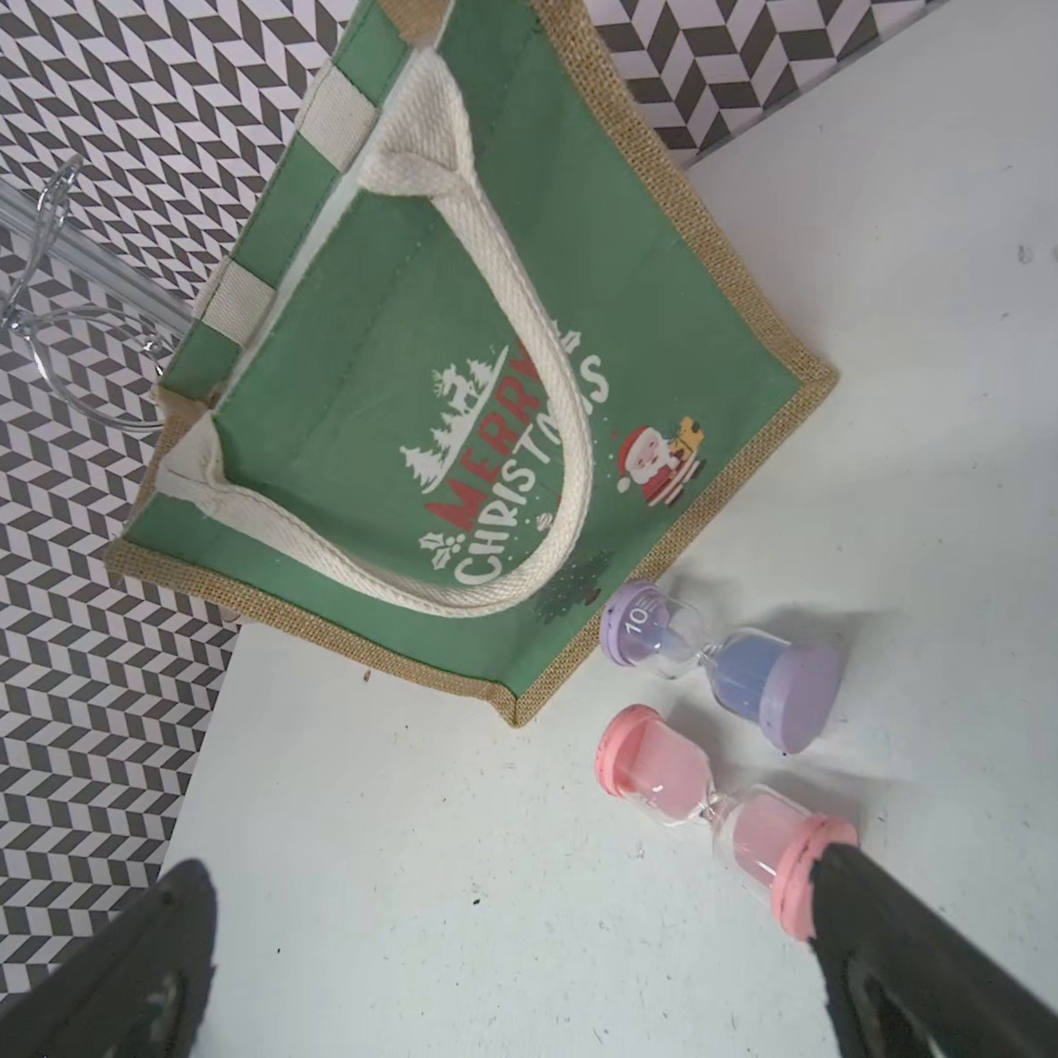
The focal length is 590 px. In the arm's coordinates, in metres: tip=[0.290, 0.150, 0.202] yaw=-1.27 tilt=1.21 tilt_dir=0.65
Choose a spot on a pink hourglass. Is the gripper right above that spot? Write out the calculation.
Pink hourglass: at (717, 804)
Where the gripper would land: (851, 954)
Error right in the picture: about -0.034 m
Error up in the picture: about 0.052 m
Picture right, in the arm's axes = (cos(yaw), sin(yaw)) = (cos(-1.27), sin(-1.27)) = (0.296, -0.955)
Picture up, in the arm's axes = (-sin(yaw), cos(yaw)) = (0.955, 0.296)
Move = error right * picture right + error up * picture up = -0.034 * (0.296, -0.955) + 0.052 * (0.955, 0.296) = (0.040, 0.048) m
Target = tip + move = (0.290, 0.150) + (0.040, 0.048) = (0.330, 0.198) m
Distance to move = sqrt(0.040^2 + 0.048^2) = 0.062 m
Lined up (within 0.02 m)? 0.062 >= 0.02, so no
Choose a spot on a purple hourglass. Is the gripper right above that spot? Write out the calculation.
Purple hourglass: at (699, 654)
Where the gripper would land: (851, 954)
Error right in the picture: about -0.027 m
Error up in the picture: about 0.116 m
Picture right, in the arm's axes = (cos(yaw), sin(yaw)) = (cos(-1.27), sin(-1.27)) = (0.296, -0.955)
Picture up, in the arm's axes = (-sin(yaw), cos(yaw)) = (0.955, 0.296)
Move = error right * picture right + error up * picture up = -0.027 * (0.296, -0.955) + 0.116 * (0.955, 0.296) = (0.103, 0.060) m
Target = tip + move = (0.290, 0.150) + (0.103, 0.060) = (0.393, 0.210) m
Distance to move = sqrt(0.103^2 + 0.060^2) = 0.119 m
Lined up (within 0.02 m)? 0.119 >= 0.02, so no
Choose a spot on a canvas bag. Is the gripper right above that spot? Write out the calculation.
Canvas bag: at (413, 368)
Where the gripper would land: (851, 954)
Error right in the picture: about -0.042 m
Error up in the picture: about 0.163 m
Picture right, in the arm's axes = (cos(yaw), sin(yaw)) = (cos(-1.27), sin(-1.27)) = (0.296, -0.955)
Picture up, in the arm's axes = (-sin(yaw), cos(yaw)) = (0.955, 0.296)
Move = error right * picture right + error up * picture up = -0.042 * (0.296, -0.955) + 0.163 * (0.955, 0.296) = (0.143, 0.088) m
Target = tip + move = (0.290, 0.150) + (0.143, 0.088) = (0.433, 0.238) m
Distance to move = sqrt(0.143^2 + 0.088^2) = 0.168 m
Lined up (within 0.02 m)? 0.168 >= 0.02, so no
